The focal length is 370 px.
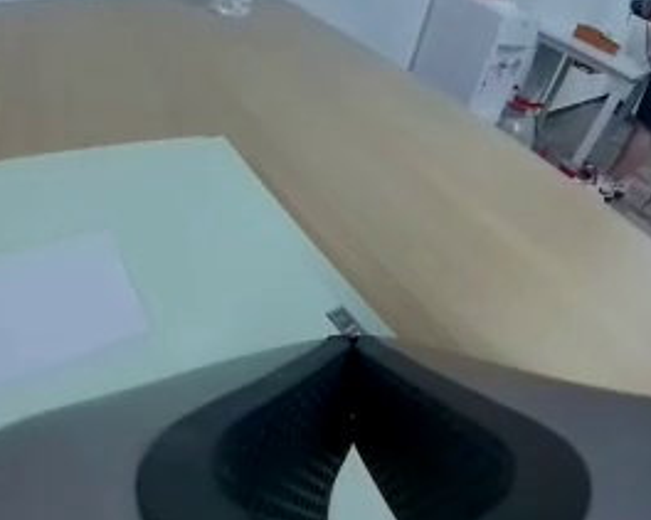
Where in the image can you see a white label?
[23, 306]

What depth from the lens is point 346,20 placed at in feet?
2.912

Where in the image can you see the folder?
(48, 232)

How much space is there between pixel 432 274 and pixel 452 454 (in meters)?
0.204

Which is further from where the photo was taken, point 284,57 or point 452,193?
point 284,57

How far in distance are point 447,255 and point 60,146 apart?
325 mm

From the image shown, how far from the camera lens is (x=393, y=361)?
0.322ft

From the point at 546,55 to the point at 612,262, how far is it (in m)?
2.053

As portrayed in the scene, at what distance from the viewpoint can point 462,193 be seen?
1.111 feet

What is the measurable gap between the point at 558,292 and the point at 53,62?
0.571 meters

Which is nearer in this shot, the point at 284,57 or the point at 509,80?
the point at 284,57

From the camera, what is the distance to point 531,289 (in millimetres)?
275

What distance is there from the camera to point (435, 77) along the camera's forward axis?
1119 millimetres

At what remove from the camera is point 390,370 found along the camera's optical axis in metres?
0.094

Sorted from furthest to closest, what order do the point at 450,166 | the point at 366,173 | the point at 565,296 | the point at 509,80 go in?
the point at 509,80 > the point at 450,166 > the point at 366,173 > the point at 565,296

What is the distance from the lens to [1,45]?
1.116 ft

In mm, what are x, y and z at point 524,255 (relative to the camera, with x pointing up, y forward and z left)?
(-2, 299, -169)

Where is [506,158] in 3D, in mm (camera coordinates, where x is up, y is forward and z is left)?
(114, 406, -218)

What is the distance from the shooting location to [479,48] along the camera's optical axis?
3.133 ft
